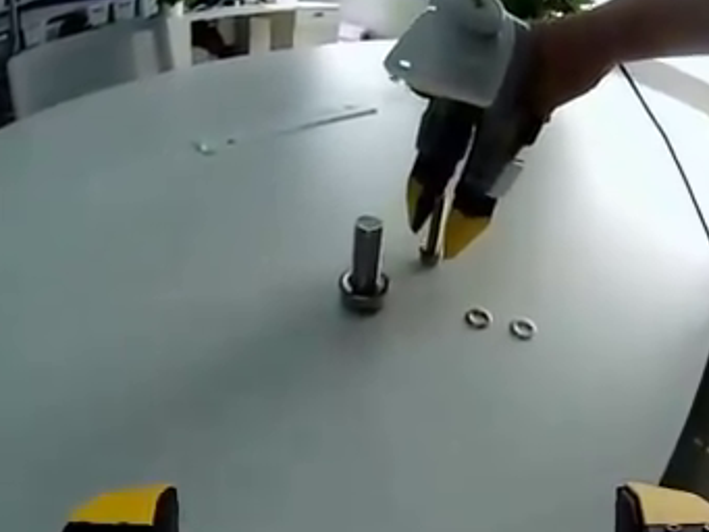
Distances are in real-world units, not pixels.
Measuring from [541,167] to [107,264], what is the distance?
0.54 metres

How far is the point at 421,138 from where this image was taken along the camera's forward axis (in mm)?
333

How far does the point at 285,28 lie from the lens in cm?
286.4

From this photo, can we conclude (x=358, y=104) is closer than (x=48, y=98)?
Yes

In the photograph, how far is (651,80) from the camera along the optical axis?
1.85 metres

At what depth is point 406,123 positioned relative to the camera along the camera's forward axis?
652 millimetres

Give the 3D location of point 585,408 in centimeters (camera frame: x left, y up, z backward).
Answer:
(-14.8, -8.9, -24.4)

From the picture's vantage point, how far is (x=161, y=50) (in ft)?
2.99

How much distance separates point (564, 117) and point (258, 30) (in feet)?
8.64

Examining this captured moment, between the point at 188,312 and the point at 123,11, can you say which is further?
the point at 123,11

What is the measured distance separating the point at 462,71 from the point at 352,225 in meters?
0.20

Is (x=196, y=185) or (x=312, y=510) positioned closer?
(x=312, y=510)

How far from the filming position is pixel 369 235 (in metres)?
0.28

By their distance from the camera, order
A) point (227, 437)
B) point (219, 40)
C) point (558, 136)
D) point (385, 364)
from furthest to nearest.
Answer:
point (219, 40)
point (558, 136)
point (385, 364)
point (227, 437)

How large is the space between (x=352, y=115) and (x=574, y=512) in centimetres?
61.6

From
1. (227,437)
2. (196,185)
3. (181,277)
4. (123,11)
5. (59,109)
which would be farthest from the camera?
(123,11)

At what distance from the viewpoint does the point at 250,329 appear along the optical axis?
0.946 ft

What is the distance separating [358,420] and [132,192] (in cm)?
36.8

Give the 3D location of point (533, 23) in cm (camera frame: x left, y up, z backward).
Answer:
(-12.0, 17.1, -25.4)

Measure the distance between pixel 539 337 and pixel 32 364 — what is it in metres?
0.37

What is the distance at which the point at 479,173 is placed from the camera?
0.29m

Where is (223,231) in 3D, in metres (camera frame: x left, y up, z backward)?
(0.117, 0.032, -0.383)

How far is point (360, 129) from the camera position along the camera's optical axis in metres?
0.61
